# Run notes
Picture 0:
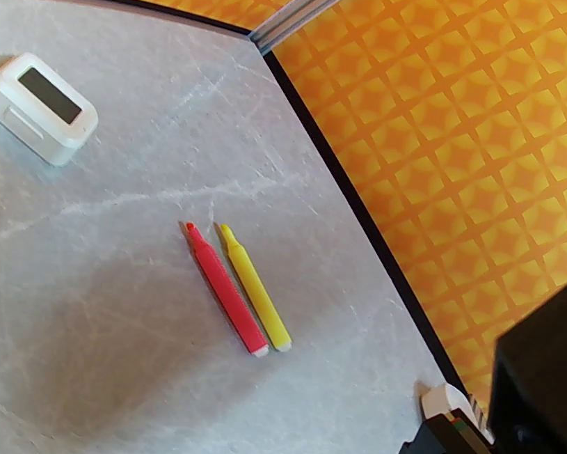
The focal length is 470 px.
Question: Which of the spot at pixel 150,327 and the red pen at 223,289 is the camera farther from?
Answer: That would be the red pen at 223,289.

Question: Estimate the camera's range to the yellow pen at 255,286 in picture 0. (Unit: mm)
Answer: About 395mm from the camera.

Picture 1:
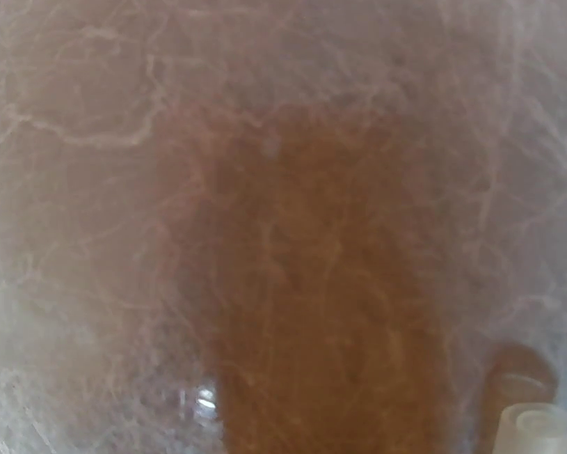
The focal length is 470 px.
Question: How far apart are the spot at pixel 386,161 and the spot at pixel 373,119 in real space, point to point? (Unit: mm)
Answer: Just about 7mm.

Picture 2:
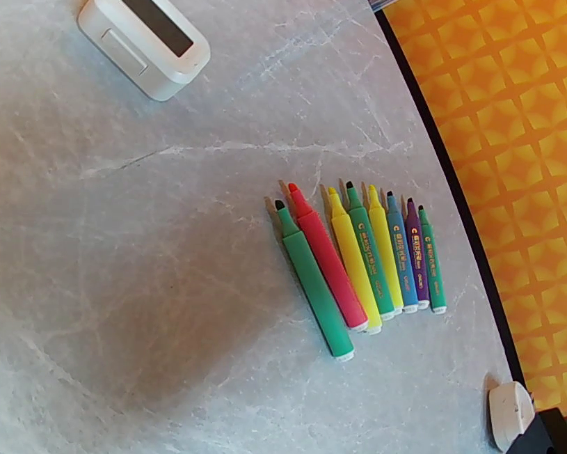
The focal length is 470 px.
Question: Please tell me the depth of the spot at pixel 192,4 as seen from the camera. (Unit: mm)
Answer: 335mm.

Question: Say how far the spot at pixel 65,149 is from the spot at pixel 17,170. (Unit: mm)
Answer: Around 32mm.

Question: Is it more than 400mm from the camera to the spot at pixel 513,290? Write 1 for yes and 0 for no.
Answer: 1

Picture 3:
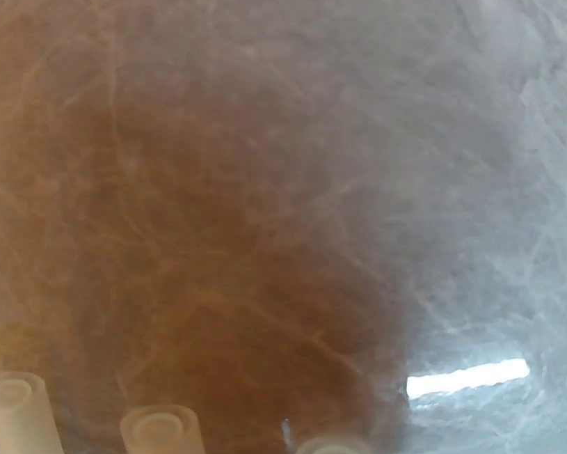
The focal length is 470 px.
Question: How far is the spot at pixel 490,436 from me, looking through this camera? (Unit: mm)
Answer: Depth: 96mm.

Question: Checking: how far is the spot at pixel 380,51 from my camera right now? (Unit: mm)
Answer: It's 73mm away.

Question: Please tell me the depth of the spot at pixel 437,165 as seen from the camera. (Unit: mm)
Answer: 79mm, roughly.

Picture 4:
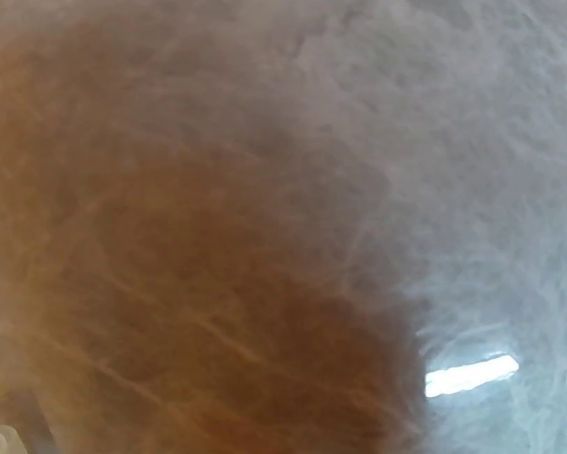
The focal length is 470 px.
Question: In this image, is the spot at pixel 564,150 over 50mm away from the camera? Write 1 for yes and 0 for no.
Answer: 1

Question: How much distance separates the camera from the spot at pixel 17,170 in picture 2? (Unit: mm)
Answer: Depth: 199mm.

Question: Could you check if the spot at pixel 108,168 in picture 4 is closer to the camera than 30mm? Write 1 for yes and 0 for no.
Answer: 0

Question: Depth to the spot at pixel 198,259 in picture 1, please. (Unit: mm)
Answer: 83mm or so.

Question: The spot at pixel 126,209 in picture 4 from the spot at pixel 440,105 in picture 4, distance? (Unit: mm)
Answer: About 51mm.

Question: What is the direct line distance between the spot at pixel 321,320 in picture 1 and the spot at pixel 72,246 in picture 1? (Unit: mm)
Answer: Looks like 51mm.

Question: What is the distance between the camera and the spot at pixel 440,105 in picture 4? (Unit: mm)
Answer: I'd say 69mm.

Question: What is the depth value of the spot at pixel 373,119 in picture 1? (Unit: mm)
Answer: Roughly 76mm.

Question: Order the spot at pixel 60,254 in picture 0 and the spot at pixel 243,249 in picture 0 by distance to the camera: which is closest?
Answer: the spot at pixel 60,254 in picture 0

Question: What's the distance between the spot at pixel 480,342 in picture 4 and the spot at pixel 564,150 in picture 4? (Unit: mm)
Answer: Roughly 39mm.

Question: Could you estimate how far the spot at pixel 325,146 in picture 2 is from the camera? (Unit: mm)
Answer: About 411mm.

